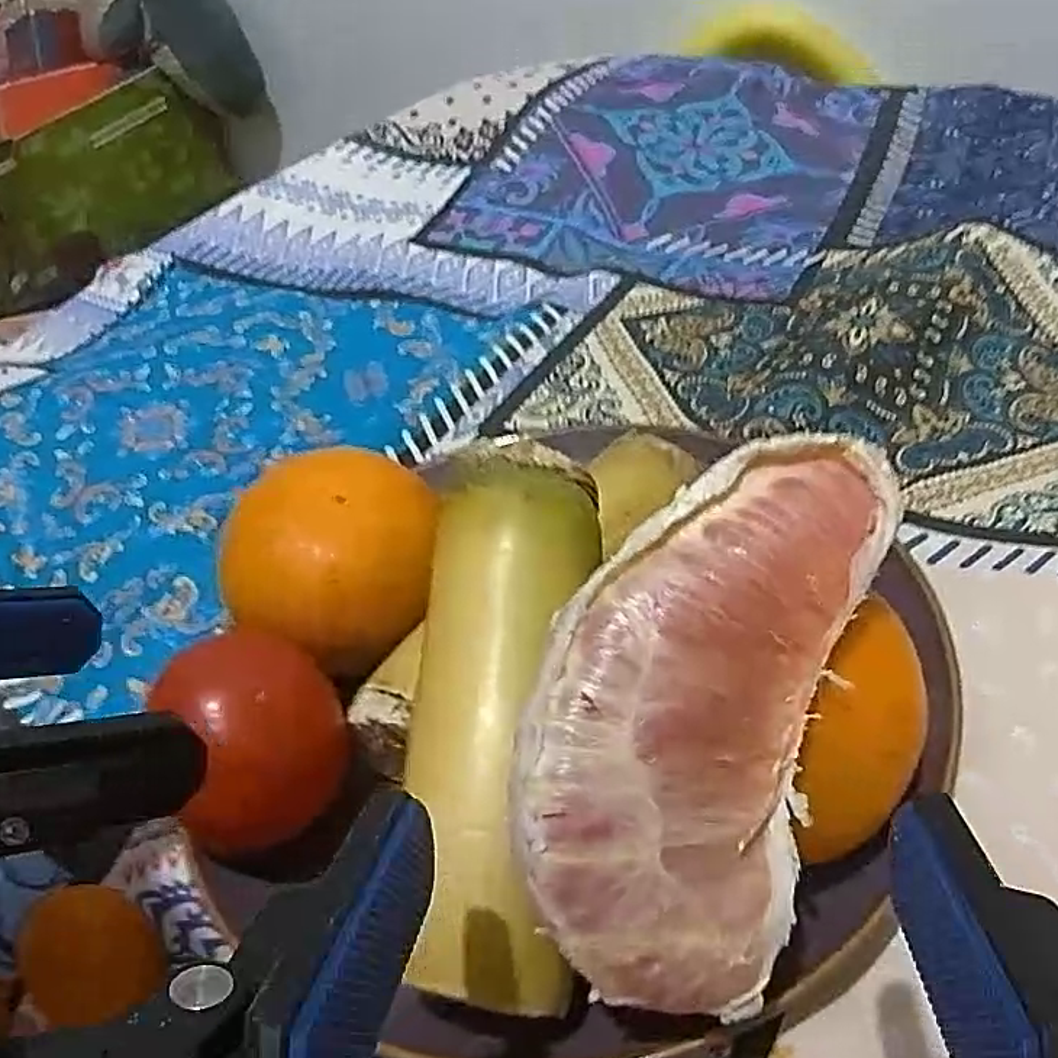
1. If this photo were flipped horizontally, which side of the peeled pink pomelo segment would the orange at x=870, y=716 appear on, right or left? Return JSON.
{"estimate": "left"}
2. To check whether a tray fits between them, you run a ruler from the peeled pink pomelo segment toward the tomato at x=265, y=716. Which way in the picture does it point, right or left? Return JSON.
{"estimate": "left"}
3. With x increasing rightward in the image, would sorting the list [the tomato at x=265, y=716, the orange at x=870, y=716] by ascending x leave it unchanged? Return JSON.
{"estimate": "yes"}
